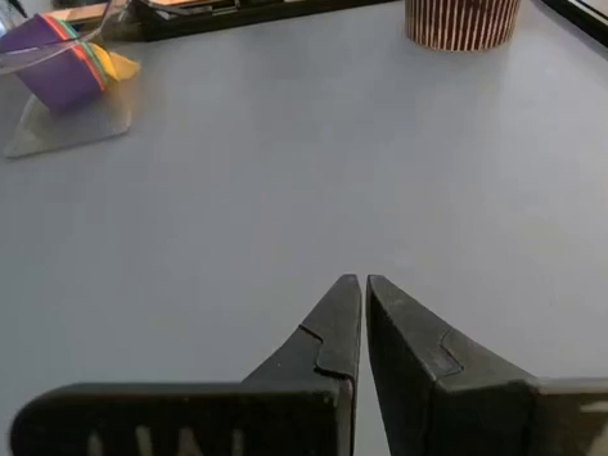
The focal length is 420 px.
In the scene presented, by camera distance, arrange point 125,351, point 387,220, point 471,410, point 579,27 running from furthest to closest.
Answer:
point 579,27 → point 387,220 → point 125,351 → point 471,410

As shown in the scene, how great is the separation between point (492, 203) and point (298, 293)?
15.0 cm

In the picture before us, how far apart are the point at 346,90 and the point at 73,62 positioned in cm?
24.8

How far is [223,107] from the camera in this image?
1.416 feet

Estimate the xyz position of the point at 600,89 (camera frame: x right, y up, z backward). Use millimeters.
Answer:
(268, 125, -366)

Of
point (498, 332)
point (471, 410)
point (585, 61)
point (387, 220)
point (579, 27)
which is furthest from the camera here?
point (579, 27)

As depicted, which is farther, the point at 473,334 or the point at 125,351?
the point at 125,351

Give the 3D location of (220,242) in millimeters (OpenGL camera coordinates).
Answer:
(-58, -10, -301)

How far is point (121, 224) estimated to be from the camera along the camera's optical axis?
32.9 centimetres

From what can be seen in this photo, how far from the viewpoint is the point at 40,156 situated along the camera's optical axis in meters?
0.411

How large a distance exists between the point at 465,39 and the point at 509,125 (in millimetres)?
145

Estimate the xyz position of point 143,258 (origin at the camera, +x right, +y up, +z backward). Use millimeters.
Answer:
(-111, -21, -301)

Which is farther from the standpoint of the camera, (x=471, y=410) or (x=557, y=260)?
(x=557, y=260)

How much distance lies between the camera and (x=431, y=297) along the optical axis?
0.246 m

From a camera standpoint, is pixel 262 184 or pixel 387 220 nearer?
pixel 387 220

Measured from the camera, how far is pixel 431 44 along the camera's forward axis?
1.512 feet

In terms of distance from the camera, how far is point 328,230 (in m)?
0.295

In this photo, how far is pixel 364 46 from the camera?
0.486 metres

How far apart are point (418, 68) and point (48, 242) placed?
1.220 feet

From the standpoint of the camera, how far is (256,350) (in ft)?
0.786

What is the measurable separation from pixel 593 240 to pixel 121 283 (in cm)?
30.6

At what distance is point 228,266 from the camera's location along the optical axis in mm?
285

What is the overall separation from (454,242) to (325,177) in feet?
0.371
